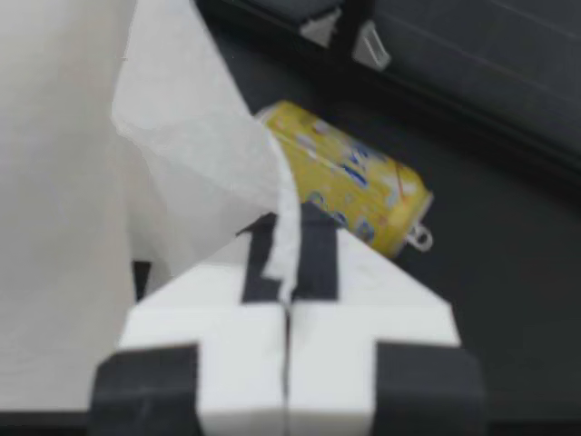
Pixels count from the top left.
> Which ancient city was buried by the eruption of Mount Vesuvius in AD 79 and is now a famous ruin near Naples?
The city was Pompeii.
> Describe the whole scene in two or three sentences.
A yellow drink can lies on its side on a dark surface, partly hidden by a pale, thin sheet-like material hanging on the left. The black and white fingers of a gripper reach in from the bottom of the view. A dark bar and a dark panel with faint grid lines run across the upper right.
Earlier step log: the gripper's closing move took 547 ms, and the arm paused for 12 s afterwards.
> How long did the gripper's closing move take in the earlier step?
547 ms
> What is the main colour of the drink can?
The drink can is mainly yellow.
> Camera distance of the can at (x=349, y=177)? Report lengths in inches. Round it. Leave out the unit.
14
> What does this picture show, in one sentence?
A black and white gripper is close to a pale, thin material, with a drink can lying on a dark surface behind it.
